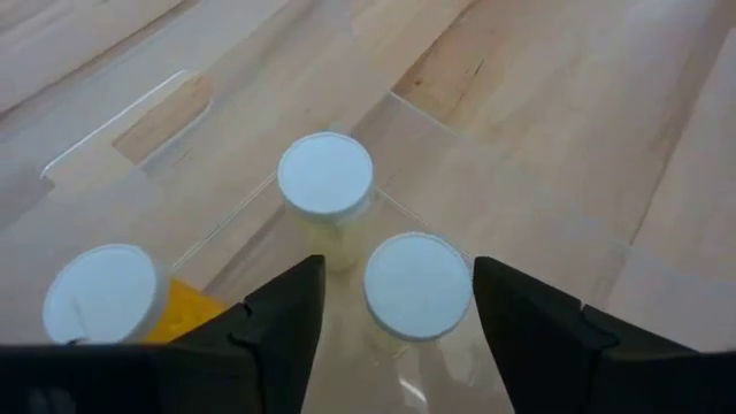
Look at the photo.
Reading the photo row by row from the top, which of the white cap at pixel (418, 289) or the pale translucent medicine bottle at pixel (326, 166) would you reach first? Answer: The pale translucent medicine bottle.
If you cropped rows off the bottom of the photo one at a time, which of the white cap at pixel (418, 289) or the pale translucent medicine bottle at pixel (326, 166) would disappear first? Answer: The white cap.
